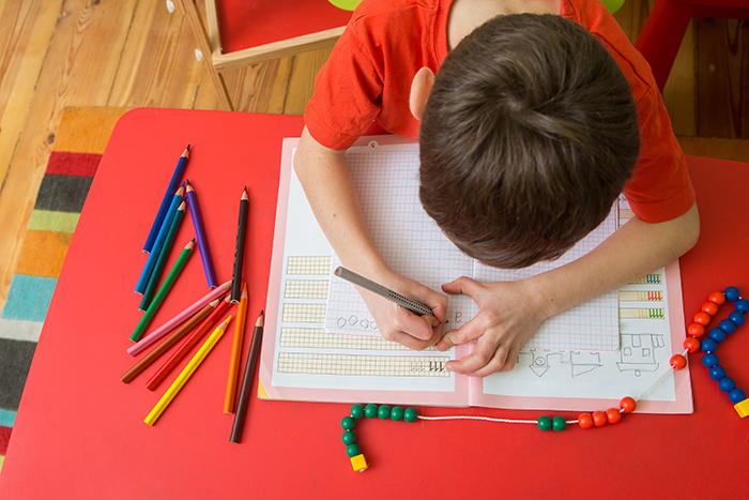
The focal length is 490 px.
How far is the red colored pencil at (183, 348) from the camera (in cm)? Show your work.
Opposite edges: (229, 300), (147, 388)
Actual span parallel to the image plane ≈ 17.0 cm
Span in the image = sqrt((229 - 147)^2 + (388 - 300)^2) = 120 px
Depth = focal length * actual span / span in the image = 490 * 17.0 / 120 = 69.4 cm
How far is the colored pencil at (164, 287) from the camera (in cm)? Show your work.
Opposite edges: (193, 239), (130, 340)
Actual span parallel to the image plane ≈ 17.3 cm
Span in the image = sqrt((193 - 130)^2 + (340 - 239)^2) = 119 px
Depth = focal length * actual span / span in the image = 490 * 17.3 / 119 = 71.2 cm
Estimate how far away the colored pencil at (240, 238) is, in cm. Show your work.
Opposite edges: (246, 187), (234, 303)
Actual span parallel to the image plane ≈ 17.2 cm
Span in the image = sqrt((246 - 234)^2 + (303 - 187)^2) = 117 px
Depth = focal length * actual span / span in the image = 490 * 17.2 / 117 = 72.0 cm
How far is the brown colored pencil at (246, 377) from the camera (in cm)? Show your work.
Opposite edges: (262, 311), (234, 443)
Actual span parallel to the image plane ≈ 18.2 cm
Span in the image = sqrt((262 - 234)^2 + (443 - 311)^2) = 135 px
Depth = focal length * actual span / span in the image = 490 * 18.2 / 135 = 66.1 cm
